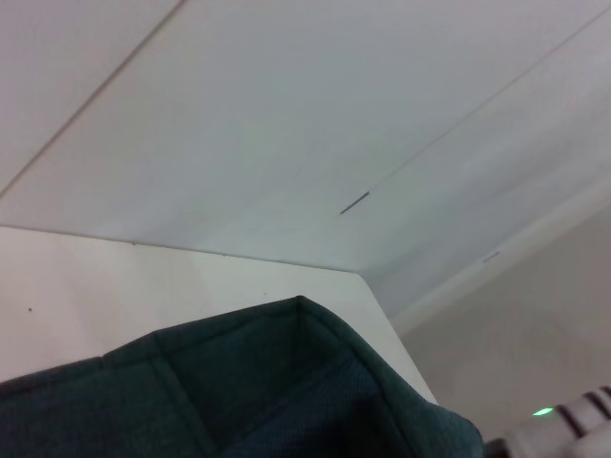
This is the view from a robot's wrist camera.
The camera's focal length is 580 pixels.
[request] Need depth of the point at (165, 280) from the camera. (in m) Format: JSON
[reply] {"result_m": 0.523}
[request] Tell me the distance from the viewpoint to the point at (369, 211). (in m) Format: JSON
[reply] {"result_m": 0.696}
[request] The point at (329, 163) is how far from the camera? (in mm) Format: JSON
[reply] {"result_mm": 539}
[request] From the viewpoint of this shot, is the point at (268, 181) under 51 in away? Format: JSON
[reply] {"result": true}
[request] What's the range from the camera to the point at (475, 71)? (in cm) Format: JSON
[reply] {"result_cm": 50.9}
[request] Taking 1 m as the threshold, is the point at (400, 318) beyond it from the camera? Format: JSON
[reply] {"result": true}
